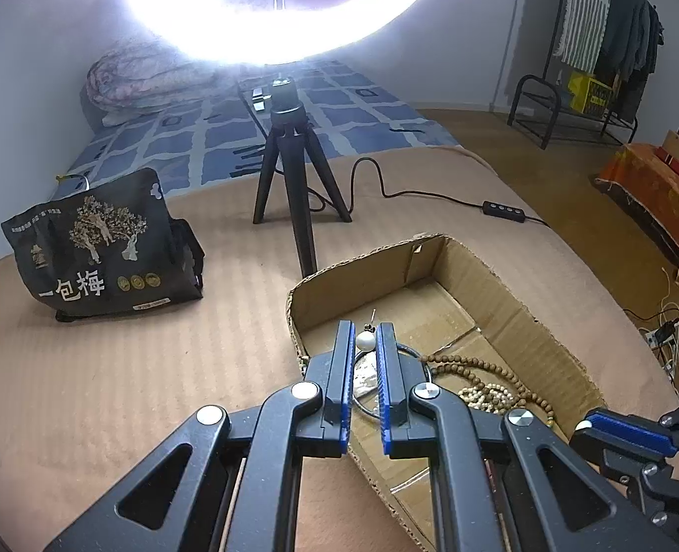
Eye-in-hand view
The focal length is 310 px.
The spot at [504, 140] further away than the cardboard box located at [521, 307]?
yes
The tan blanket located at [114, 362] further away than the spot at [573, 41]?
no
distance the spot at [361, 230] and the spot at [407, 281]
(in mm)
I get 103 mm.
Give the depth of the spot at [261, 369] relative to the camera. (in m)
The spot at [261, 369] sits about 0.252 m away.
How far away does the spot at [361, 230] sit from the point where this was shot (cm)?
Roughly 37.1 cm.
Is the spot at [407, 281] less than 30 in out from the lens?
yes
